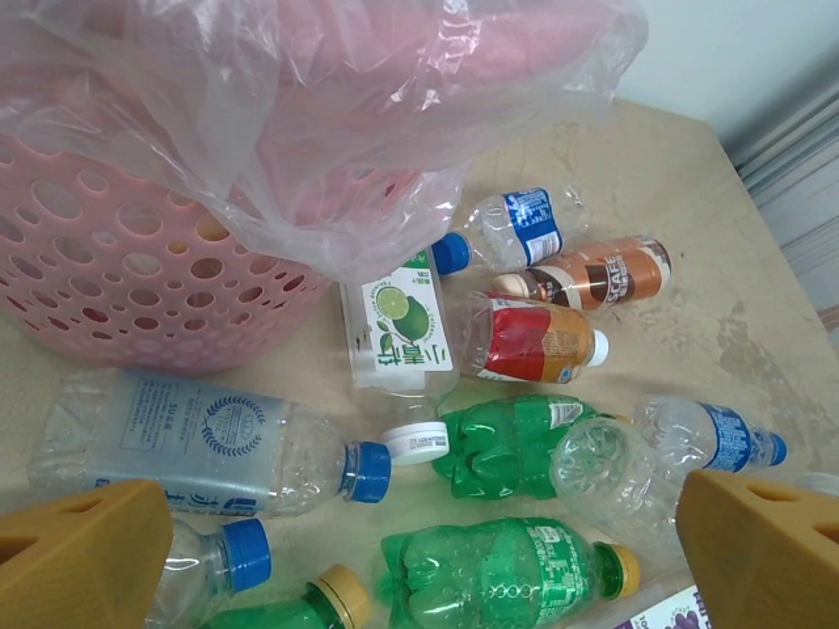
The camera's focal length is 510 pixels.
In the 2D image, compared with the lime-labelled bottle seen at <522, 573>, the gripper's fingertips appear higher.
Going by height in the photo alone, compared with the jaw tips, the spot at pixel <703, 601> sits lower.
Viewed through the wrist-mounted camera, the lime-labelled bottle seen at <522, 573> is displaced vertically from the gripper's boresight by 16.5 cm down.
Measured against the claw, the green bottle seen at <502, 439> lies right.
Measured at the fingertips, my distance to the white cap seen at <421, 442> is 20.4 cm.
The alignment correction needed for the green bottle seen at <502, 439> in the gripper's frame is 5.1 cm to the right and 13.3 cm down.
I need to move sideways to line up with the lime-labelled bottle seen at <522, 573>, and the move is 5.4 cm to the right.
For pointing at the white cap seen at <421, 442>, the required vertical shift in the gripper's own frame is down.
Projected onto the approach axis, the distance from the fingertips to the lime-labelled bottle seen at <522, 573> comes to 10.7 cm.
